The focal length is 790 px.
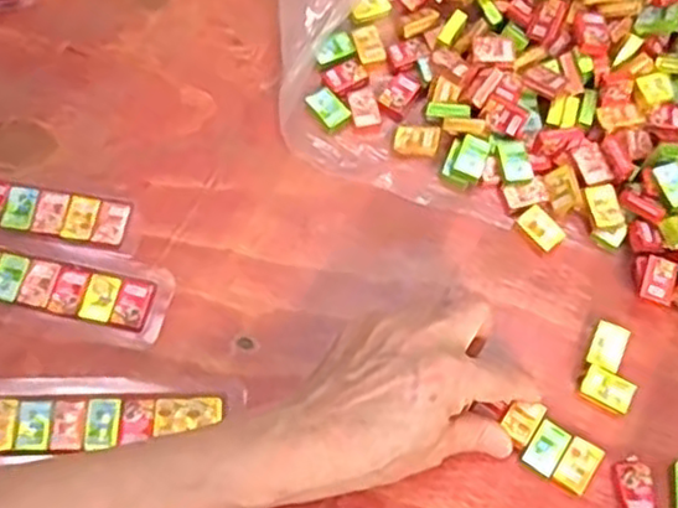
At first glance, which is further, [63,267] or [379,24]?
[379,24]

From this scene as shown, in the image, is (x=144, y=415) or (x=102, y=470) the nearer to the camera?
(x=102, y=470)

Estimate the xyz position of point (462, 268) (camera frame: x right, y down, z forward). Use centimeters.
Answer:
(6.9, 0.8, 44.0)

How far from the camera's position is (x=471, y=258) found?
44.2 centimetres

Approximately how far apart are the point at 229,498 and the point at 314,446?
41 millimetres

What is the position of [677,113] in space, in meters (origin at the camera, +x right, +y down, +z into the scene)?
(0.198, -0.082, 0.463)

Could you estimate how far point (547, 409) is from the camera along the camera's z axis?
40.3 centimetres

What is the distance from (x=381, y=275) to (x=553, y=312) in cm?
9.7

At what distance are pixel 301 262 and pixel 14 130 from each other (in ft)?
0.616

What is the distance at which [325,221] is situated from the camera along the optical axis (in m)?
0.452

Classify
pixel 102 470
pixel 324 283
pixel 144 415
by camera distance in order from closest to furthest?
pixel 102 470
pixel 144 415
pixel 324 283

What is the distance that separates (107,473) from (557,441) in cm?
21.7

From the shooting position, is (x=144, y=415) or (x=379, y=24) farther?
(x=379, y=24)

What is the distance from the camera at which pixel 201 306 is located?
426 mm

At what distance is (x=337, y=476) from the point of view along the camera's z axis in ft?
1.117

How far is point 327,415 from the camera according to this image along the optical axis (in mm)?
350

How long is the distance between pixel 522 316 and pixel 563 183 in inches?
3.20

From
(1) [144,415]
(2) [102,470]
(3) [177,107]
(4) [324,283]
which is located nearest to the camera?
(2) [102,470]

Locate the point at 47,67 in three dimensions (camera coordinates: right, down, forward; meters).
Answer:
(-0.177, -0.113, 0.487)

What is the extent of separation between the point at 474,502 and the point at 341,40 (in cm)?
28.2

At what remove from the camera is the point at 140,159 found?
0.467 m

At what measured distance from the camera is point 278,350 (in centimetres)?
41.8

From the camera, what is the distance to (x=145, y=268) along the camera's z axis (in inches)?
16.93
